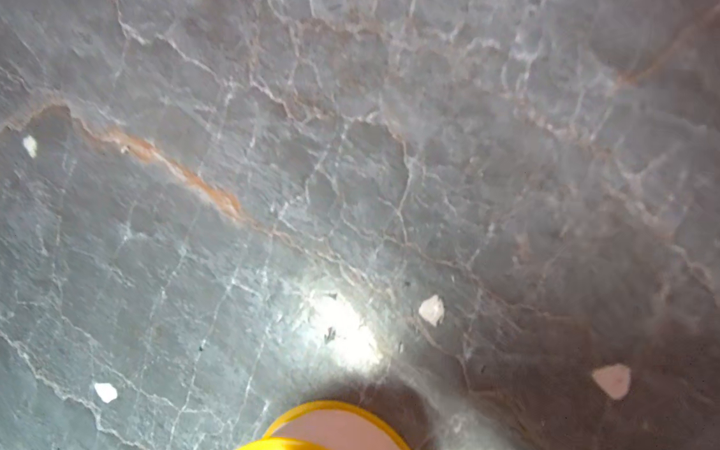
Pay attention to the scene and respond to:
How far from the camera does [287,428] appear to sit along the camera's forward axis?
4.41 inches

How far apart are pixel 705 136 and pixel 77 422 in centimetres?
20.6

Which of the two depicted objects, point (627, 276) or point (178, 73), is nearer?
point (627, 276)

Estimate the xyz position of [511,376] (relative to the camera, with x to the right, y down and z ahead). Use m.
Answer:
(0.039, 0.037, 0.104)

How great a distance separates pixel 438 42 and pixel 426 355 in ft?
0.249

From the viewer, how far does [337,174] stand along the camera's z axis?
12.2 centimetres

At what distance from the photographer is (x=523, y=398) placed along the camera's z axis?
10.2 cm

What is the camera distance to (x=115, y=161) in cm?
15.3

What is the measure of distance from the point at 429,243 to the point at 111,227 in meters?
0.104

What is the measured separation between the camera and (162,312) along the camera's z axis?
0.147 meters

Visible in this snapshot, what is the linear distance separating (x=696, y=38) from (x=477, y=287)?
73 millimetres

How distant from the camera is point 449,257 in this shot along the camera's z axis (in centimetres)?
11.0

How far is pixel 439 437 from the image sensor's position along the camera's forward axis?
11.1 centimetres

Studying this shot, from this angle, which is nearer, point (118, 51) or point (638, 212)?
point (638, 212)

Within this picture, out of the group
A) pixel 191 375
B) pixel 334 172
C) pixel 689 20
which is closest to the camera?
pixel 689 20

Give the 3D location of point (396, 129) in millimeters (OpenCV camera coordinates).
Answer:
(11, -23, 115)

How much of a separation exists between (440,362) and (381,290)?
2.4 cm

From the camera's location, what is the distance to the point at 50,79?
16.2cm

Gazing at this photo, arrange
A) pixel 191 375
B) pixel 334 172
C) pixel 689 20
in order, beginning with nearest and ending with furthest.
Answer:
pixel 689 20 → pixel 334 172 → pixel 191 375

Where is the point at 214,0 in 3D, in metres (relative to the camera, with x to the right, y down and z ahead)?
(-0.039, -0.058, 0.137)

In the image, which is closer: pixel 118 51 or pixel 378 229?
pixel 378 229

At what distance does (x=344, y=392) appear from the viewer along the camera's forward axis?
0.122m

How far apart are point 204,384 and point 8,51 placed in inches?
4.75
